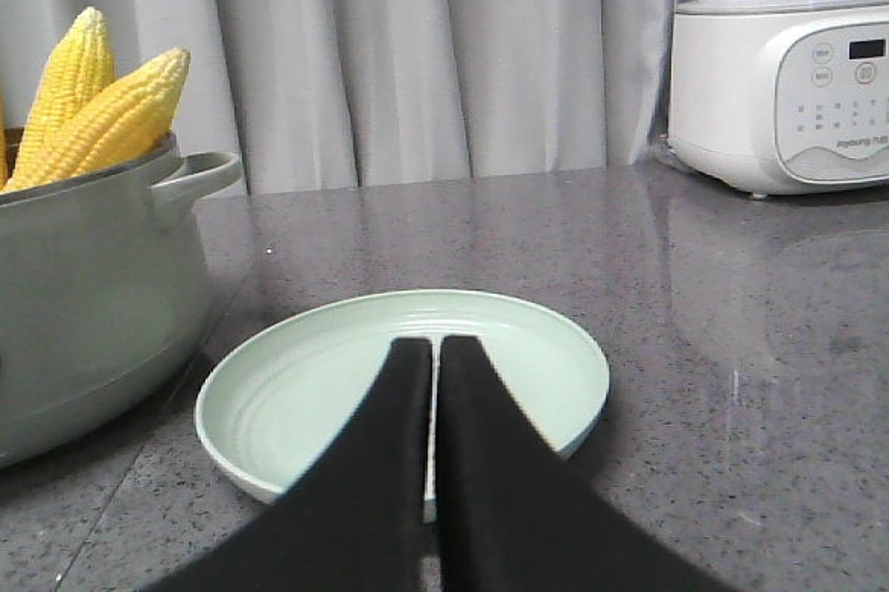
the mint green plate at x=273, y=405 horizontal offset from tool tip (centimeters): left: 8.1
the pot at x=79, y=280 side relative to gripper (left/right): left
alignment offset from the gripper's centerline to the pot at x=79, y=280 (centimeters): left: 16.2 / down: 8.7
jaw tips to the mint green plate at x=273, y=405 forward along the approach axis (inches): 8.7
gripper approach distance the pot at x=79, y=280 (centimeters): 21.2
